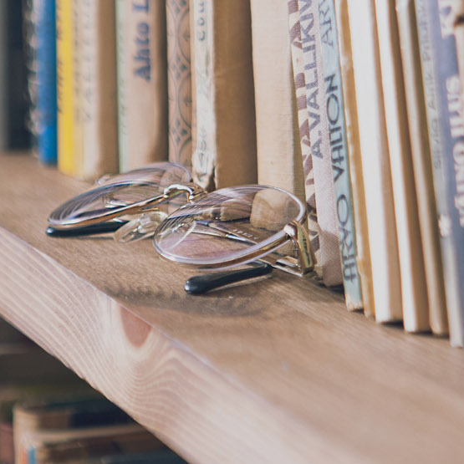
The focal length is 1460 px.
Input: Give an estimate of the distance between the eyeglasses at (195, 223) and the metal eyeglass frame at (221, 229).
Output: 1.7 centimetres
